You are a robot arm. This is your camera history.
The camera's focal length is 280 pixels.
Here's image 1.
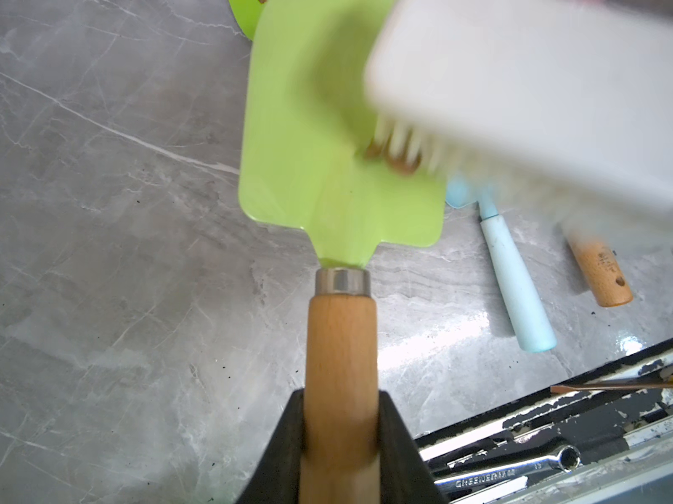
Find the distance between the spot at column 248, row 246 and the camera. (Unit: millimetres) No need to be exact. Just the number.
244
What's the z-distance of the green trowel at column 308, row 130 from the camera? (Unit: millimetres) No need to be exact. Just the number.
91
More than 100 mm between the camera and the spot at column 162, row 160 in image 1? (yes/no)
yes
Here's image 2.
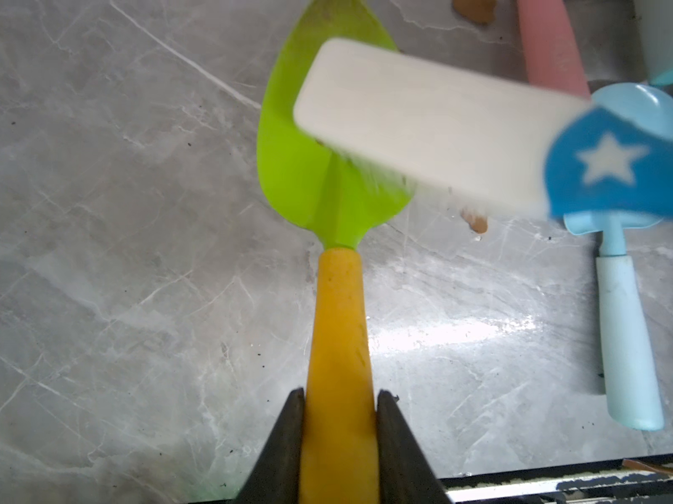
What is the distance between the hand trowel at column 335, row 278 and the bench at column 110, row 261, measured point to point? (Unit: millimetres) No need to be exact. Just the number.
203
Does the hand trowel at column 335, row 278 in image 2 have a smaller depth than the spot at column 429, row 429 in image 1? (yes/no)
yes
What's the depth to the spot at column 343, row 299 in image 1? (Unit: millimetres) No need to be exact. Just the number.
81
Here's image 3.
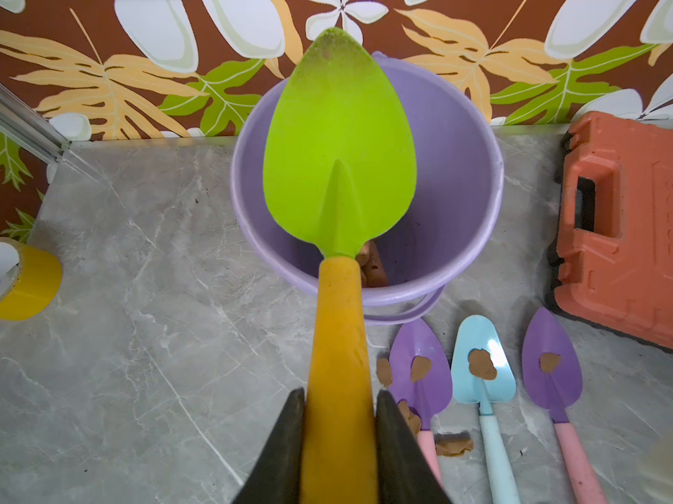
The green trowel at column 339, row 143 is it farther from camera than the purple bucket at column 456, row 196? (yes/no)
no
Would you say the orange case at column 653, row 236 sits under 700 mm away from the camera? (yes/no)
yes
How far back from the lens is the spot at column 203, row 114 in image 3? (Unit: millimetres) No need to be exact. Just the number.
445
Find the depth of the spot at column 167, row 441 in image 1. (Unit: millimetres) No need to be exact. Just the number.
245
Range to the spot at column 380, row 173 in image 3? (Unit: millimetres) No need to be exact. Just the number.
127
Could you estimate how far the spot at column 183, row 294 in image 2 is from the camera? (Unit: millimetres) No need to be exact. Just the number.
214
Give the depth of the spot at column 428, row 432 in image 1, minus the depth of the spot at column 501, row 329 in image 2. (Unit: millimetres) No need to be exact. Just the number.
40
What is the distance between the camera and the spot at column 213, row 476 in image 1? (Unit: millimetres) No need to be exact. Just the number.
245
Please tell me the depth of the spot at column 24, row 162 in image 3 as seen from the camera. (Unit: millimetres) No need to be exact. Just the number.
430
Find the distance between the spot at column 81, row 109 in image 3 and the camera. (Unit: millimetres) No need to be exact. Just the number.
430
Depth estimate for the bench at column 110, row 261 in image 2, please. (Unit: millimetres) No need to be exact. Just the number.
215
